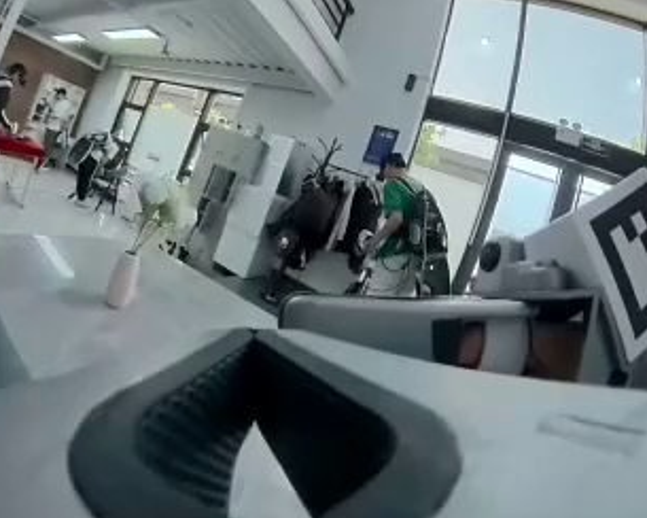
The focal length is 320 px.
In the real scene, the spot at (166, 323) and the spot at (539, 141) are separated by three hundred ninety-five centimetres, point to point.
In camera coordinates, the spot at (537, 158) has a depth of three hundred twenty-three centimetres.
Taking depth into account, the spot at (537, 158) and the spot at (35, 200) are six hundred nineteen centimetres apart.
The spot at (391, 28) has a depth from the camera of three hundred forty-one centimetres.
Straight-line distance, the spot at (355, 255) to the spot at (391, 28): two hundred eighty-five centimetres.
